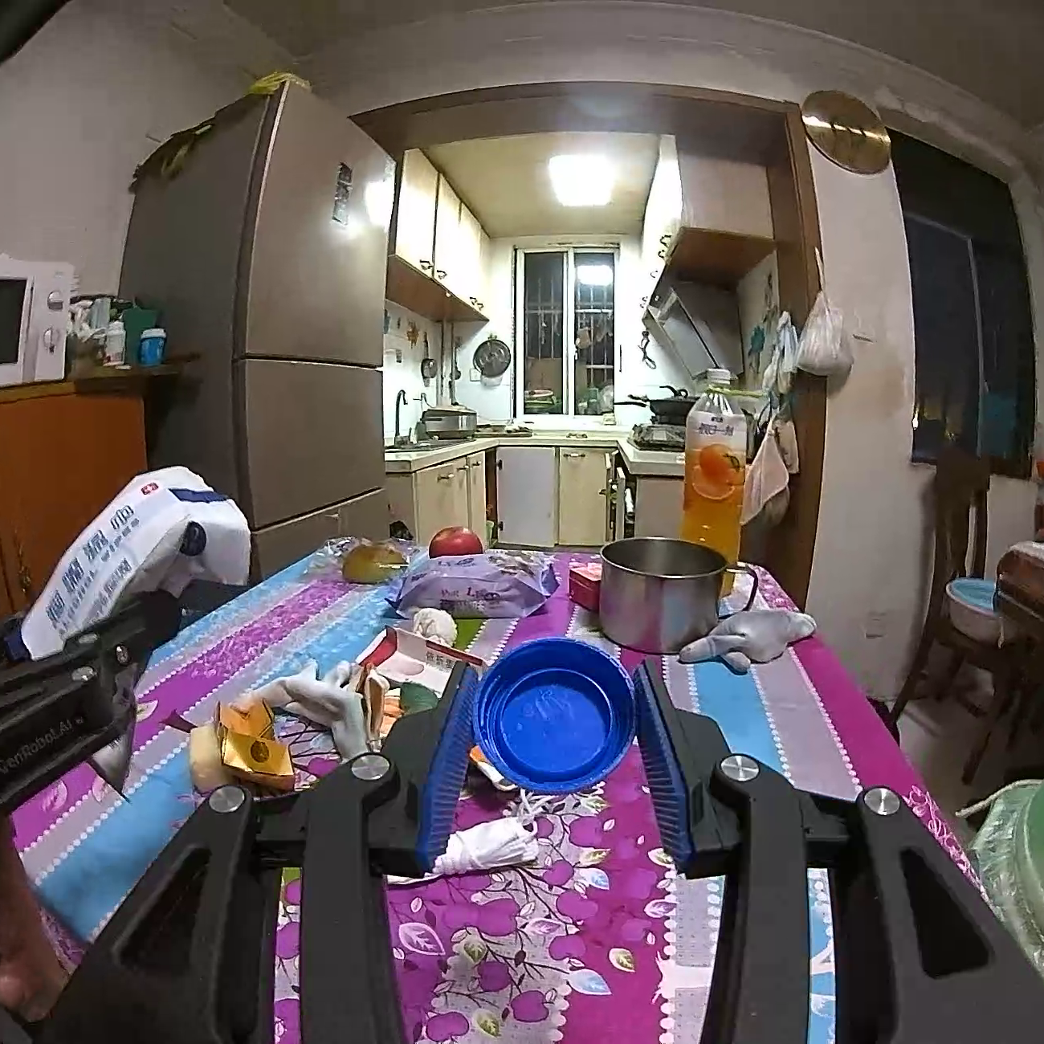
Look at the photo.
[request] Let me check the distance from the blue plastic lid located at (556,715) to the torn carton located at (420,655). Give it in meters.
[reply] Around 0.342 m
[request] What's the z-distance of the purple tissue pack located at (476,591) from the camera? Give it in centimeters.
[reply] Around 54.9 cm
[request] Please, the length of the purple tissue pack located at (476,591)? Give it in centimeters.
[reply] Around 19.4 cm
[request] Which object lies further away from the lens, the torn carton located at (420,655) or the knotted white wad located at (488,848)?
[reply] The torn carton
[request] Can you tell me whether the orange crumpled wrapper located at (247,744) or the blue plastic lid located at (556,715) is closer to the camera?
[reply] The blue plastic lid
